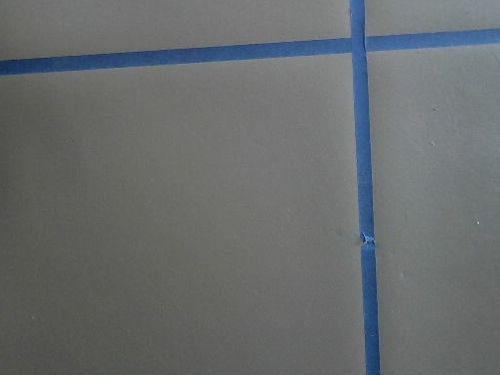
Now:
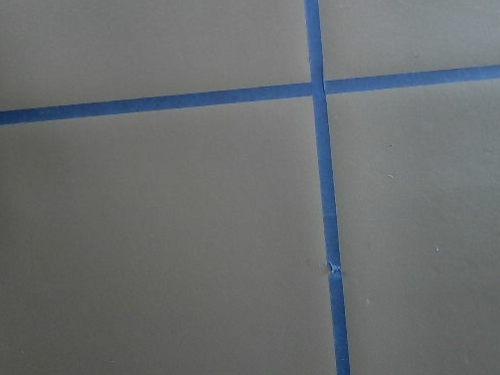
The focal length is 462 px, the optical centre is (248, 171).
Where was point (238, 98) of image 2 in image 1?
[270, 53]
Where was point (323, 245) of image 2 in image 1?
[357, 214]
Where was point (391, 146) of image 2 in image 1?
[434, 110]
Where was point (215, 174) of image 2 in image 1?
[243, 135]
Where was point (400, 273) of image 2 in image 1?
[437, 246]
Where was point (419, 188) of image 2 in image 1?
[462, 157]
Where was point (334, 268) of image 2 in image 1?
[367, 239]
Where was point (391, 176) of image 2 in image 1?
[432, 143]
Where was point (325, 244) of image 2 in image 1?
[359, 213]
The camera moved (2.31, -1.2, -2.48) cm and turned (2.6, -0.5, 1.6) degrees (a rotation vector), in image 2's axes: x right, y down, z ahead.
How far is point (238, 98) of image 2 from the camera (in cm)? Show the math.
Match in image 1: (270, 53)
Lens distortion: small
Corrected for the turn = (270, 53) rotated by (-2.6, 0.5, -1.6) degrees = (271, 74)
Shift in x = 271 - 238 = 33 px
Pixels from centre = 271 - 248 = 23 px
Depth = (focal length · move right - pixels from centre · move ahead) / shift = (462 · 2.31 - 23 · (-2.48)) / 33 = (1067.22 - (-57.04)) / 33 = 1124.26 / 33 = 34.1 cm
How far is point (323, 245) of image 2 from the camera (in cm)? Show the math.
Match in image 1: (357, 214)
Lens distortion: small
Corrected for the turn = (357, 214) rotated by (-2.6, 0.5, -1.6) degrees = (363, 232)
Shift in x = 363 - 323 = 40 px
Pixels from centre = 363 - 248 = 115 px
Depth = (focal length · move right - pixels from centre · move ahead) / shift = (462 · 2.31 - 115 · (-2.48)) / 40 = (1067.22 - (-285.2)) / 40 = 1352.42 / 40 = 33.8 cm
